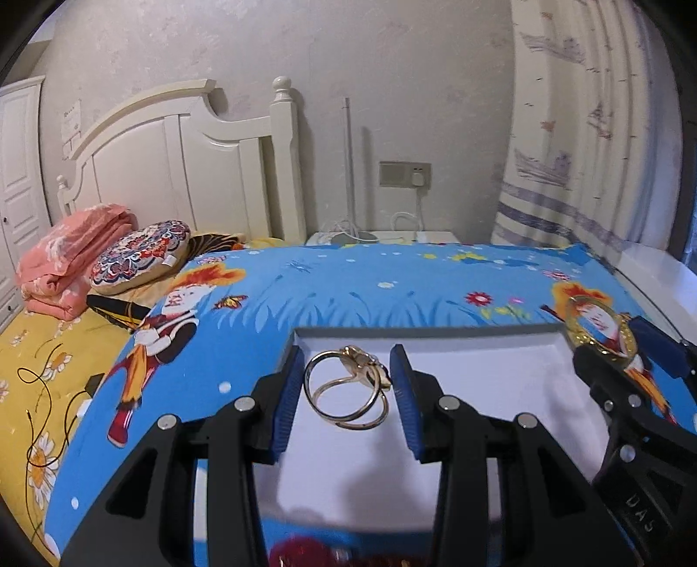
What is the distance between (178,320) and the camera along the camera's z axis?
30.5 centimetres

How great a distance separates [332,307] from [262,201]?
682 mm

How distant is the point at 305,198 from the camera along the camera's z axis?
89.9cm

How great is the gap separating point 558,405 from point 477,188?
85.3 centimetres

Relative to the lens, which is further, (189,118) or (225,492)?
(189,118)

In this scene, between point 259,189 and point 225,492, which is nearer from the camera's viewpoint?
point 225,492

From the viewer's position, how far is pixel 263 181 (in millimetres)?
828

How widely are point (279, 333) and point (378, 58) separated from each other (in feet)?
2.855

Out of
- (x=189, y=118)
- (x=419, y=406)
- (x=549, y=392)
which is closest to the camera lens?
(x=419, y=406)

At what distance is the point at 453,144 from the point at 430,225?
1.007 feet

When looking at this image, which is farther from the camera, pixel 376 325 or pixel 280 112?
pixel 280 112

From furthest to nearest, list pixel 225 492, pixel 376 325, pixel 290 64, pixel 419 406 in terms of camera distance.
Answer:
pixel 290 64
pixel 376 325
pixel 419 406
pixel 225 492

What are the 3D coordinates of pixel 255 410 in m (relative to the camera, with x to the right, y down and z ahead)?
(-0.028, 0.037, 0.072)

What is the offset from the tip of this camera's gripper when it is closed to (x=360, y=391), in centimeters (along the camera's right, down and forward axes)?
(1.1, 5.5, 8.8)

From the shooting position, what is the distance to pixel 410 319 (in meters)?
0.302

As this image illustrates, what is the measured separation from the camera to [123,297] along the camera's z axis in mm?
525

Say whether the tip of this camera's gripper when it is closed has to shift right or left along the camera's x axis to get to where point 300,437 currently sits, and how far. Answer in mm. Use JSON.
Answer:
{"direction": "left", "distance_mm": 36}

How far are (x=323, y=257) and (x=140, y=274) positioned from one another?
517 millimetres

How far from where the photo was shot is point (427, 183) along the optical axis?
84.8 centimetres

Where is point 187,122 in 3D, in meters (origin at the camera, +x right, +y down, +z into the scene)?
(-0.575, -0.589, 0.704)

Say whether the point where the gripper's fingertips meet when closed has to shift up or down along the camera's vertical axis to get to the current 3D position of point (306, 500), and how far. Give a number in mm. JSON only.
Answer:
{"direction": "down", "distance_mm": 110}

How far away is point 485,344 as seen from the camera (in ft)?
0.787

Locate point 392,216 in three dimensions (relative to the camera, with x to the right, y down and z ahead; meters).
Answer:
(0.158, -0.249, 0.917)

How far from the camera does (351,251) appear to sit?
1.456 ft

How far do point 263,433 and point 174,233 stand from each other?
79.0cm

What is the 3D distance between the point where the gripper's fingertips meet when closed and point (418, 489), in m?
0.116

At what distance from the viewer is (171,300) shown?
0.336 metres
